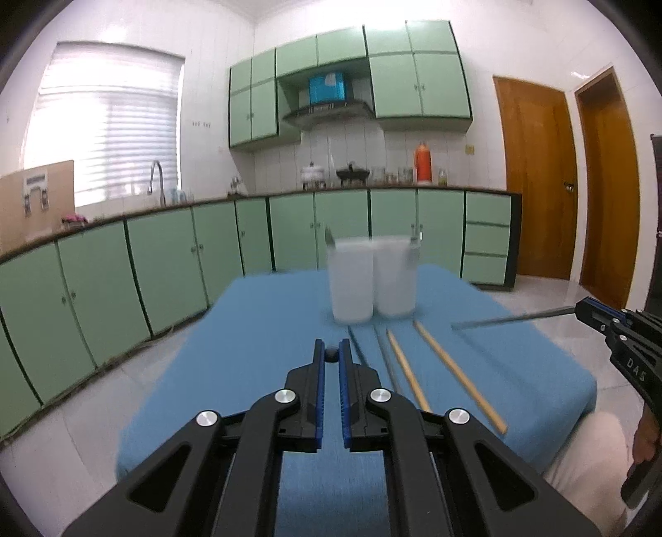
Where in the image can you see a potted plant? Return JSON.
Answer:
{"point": null}
Give the pixel coordinates of the orange thermos. Return JSON.
Answer:
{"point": [422, 163]}
Point to a blue-clothed table. Return JSON.
Answer:
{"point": [257, 338]}
Locate the counter and estimate the distance from the camera (feet). Return JSON.
Answer:
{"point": [290, 197], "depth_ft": 7}
